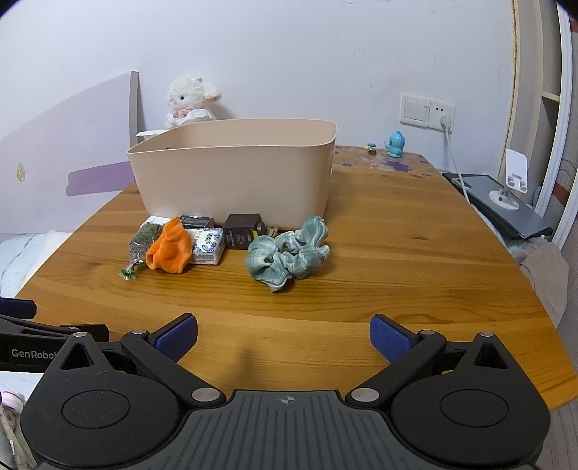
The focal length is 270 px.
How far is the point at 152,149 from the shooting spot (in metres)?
0.390

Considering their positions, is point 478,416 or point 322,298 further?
point 322,298

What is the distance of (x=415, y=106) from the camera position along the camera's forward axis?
61.9cm

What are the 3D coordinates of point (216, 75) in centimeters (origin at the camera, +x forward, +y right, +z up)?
(62.2, -20.7, 50.5)

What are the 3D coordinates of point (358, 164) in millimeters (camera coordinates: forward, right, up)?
(586, 161, 206)

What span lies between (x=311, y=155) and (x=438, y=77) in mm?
619

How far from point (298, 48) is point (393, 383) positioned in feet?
2.514

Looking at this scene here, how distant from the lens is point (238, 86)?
2.111 ft

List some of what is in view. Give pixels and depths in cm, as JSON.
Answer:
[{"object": "beige bin", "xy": [235, 174], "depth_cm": 30.0}]

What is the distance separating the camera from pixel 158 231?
0.311 metres

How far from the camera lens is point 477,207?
0.553 meters

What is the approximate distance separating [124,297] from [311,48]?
70.9 cm

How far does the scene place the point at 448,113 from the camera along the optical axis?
61.0cm

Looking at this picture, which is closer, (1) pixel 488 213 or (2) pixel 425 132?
(1) pixel 488 213

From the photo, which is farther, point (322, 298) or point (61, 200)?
point (61, 200)

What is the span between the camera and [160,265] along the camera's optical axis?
0.914ft

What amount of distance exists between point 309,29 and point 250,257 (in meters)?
0.654

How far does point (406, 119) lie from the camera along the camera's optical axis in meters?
0.648
